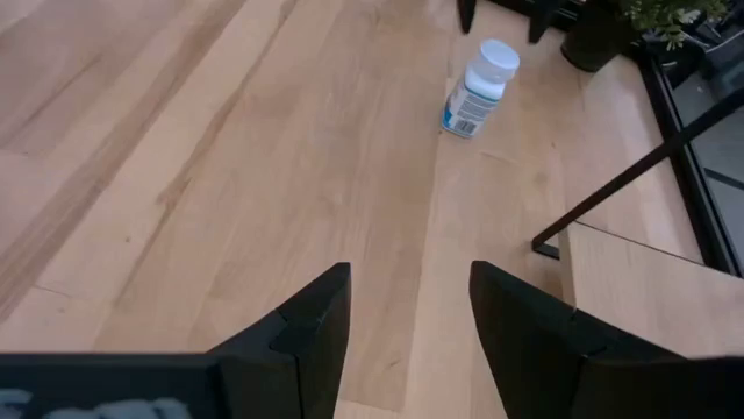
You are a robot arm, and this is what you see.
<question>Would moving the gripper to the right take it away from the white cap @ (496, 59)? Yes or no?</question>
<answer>no</answer>
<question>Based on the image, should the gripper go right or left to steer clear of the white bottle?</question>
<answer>left</answer>
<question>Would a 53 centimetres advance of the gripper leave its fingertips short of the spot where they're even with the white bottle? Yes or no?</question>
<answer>no</answer>
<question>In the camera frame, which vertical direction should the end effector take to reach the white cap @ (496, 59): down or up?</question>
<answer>up</answer>
